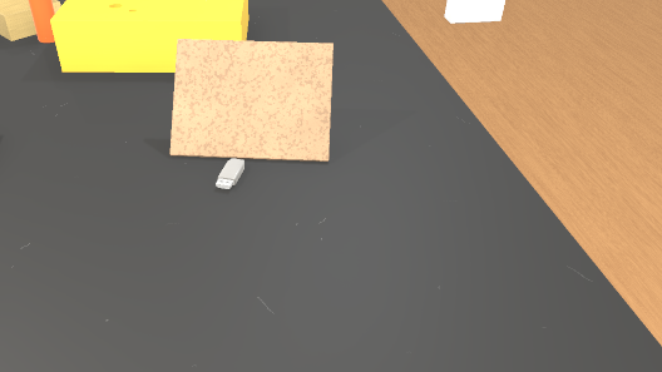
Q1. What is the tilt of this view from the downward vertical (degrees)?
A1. Around 55 deg.

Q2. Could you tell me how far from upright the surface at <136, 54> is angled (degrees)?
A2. Around 0 deg.

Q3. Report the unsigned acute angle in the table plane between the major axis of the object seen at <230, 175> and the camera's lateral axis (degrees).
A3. Around 79 deg.

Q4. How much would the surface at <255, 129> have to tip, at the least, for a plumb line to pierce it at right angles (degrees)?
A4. Around 45 deg.

